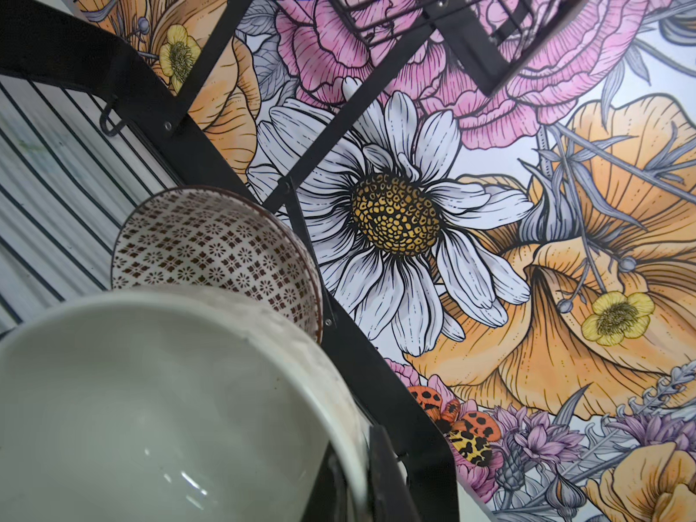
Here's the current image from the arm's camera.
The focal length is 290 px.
Q: Range to the spot at (432, 339)? (in millimetres) Roughly is fine.
A: 356 mm
Q: Could you estimate how far the spot at (307, 30) is from the camera? (in millimetres) Roughly is fine.
A: 303 mm
Q: From this vantage point, how far off is the spot at (524, 212)? (in millimetres) Roughly is fine.
A: 290 mm
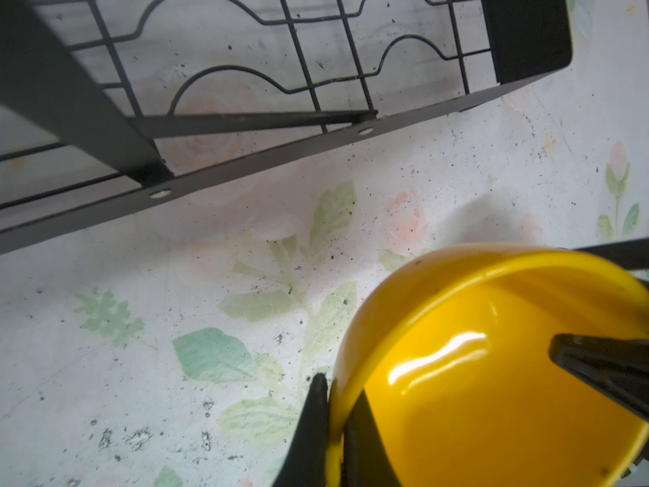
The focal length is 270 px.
Q: Range to the spot at (351, 257)? (in millimetres) Roughly is fine.
A: 204 mm
Q: Could you estimate how far the spot at (284, 299) is from the camera? (in millimetres) Roughly is fine.
A: 189 mm
Q: From this vantage point, how far off is the spot at (42, 411)? (in millimetres) Roughly is fine.
A: 149 mm
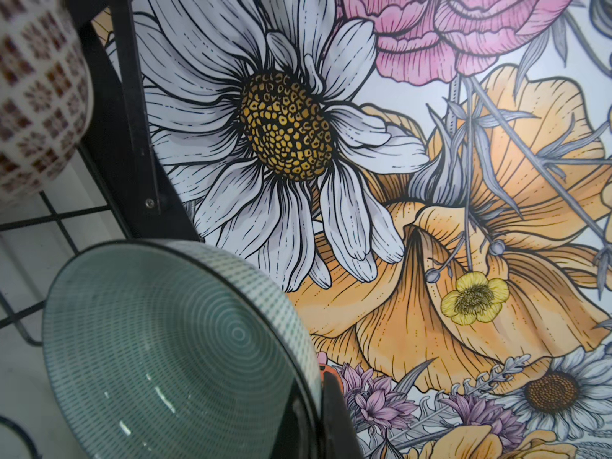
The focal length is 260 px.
Q: Range to the spot at (343, 404)? (in millimetres) Roughly is fine.
A: 75 mm
Q: Could you estimate how far the spot at (557, 375) is from the camera? (in millimetres) Roughly is fine.
A: 264 mm
Q: From this vantage point, how far off is the spot at (384, 360)? (in millimetres) Roughly is fine.
A: 297 mm
